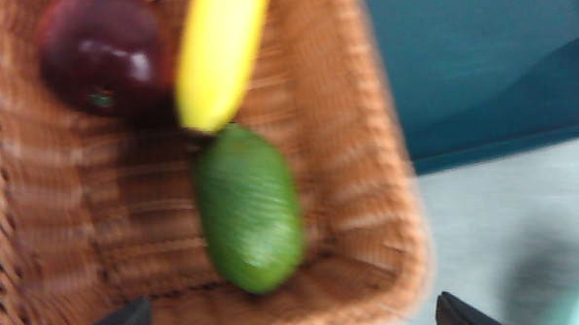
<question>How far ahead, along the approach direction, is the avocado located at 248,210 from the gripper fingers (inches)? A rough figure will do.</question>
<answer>4 inches</answer>
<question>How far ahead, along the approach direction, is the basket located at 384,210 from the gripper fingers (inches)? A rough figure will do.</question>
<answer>4 inches</answer>
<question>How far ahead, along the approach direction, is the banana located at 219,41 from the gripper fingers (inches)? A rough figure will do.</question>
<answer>6 inches</answer>
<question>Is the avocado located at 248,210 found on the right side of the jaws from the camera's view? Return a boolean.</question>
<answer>False</answer>
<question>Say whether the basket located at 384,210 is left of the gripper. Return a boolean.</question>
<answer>False</answer>
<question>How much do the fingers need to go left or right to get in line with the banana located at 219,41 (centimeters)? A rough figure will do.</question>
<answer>Left 4 centimeters</answer>
